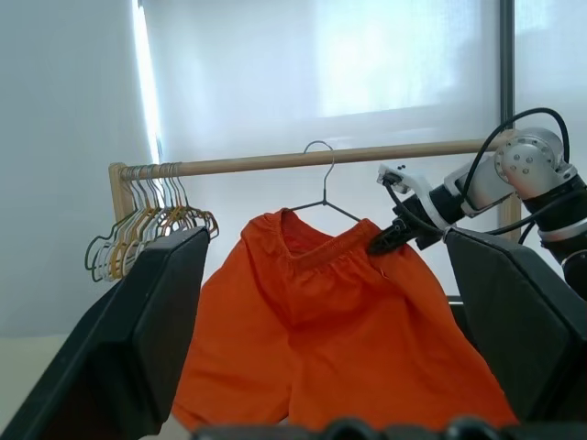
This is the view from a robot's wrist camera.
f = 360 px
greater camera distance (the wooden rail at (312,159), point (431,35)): point (431,35)
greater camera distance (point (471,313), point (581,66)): point (581,66)
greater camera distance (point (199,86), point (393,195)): point (199,86)
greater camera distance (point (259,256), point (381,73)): point (381,73)
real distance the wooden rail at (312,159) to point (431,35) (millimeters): 606
